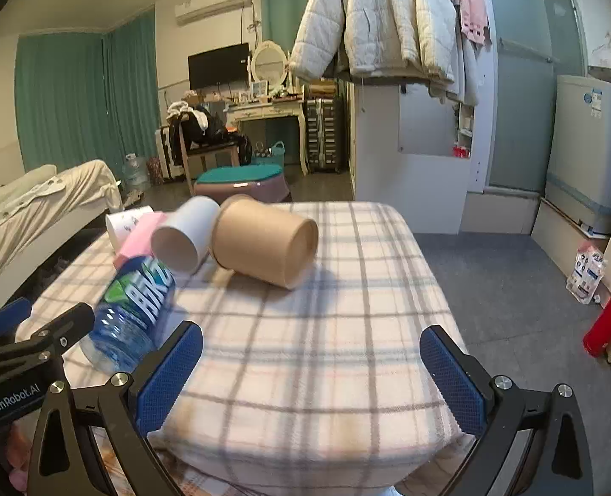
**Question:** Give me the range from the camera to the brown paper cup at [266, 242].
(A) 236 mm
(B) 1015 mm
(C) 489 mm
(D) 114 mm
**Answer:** (A) 236 mm

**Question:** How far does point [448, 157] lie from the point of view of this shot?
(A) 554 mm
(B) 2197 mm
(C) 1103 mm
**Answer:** (C) 1103 mm

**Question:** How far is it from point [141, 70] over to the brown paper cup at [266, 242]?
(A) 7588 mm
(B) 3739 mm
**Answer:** (B) 3739 mm

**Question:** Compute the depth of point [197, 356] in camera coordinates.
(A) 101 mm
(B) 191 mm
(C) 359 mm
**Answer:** (A) 101 mm

